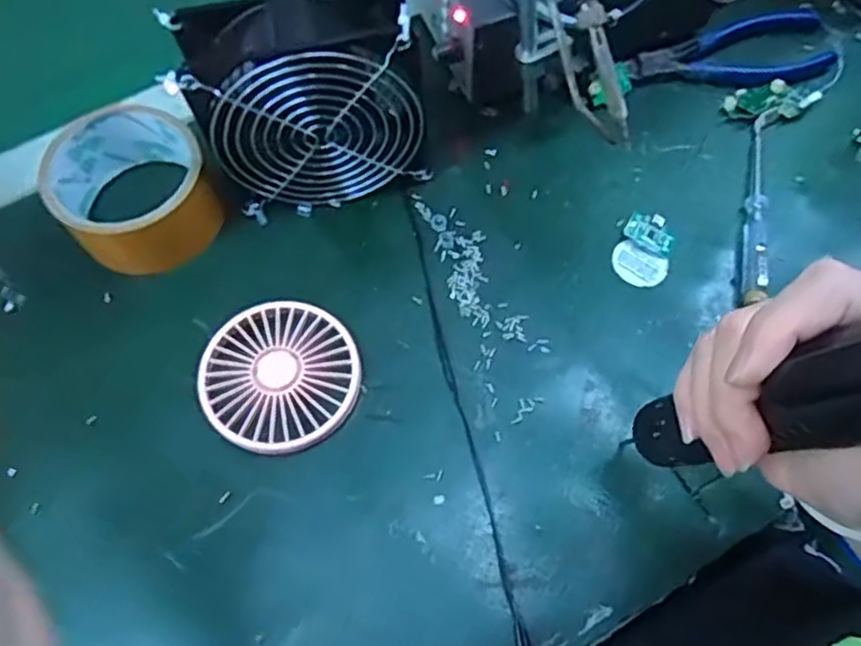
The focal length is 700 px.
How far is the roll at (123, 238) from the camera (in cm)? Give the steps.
Endpoints: (37, 190), (215, 190)
True size: about 10.6 cm
Size in pixels = 215 - 37 = 178 px
Depth = focal length * true size / size in pixels = 700 * 10.6 / 178 = 41.7 cm
